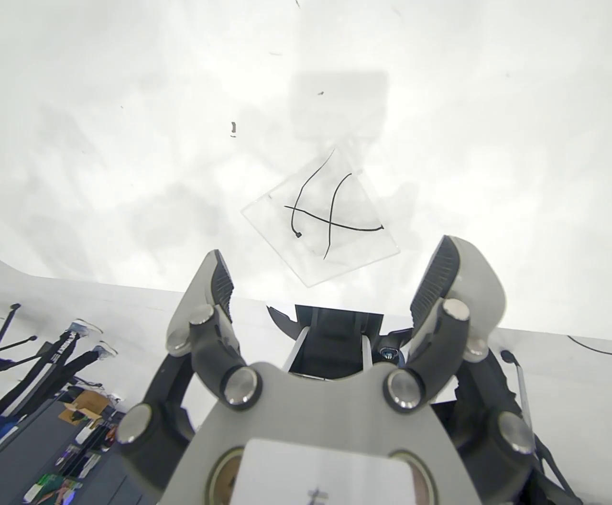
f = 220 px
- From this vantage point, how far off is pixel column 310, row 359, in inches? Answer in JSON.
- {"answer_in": 25.3}
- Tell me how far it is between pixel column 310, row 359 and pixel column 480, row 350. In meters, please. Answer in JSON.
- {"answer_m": 0.670}
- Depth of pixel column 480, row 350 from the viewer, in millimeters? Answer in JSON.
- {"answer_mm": 72}
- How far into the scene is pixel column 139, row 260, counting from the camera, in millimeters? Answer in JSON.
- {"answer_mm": 289}
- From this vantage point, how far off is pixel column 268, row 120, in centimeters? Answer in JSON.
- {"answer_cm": 16.8}
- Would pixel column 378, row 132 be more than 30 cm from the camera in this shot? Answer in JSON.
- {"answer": false}
